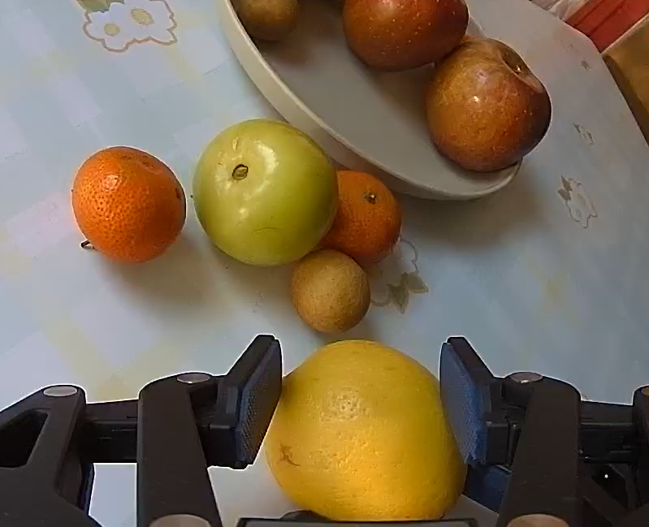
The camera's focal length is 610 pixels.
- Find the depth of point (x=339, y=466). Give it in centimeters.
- 13.8 centimeters
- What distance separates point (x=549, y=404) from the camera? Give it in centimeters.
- 9.3 centimeters
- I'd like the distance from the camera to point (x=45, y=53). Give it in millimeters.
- 196 millimeters
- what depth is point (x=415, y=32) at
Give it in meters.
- 0.263 meters
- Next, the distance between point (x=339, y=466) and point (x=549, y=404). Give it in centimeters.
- 6.1 centimeters
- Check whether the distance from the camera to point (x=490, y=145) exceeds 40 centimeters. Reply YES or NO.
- NO
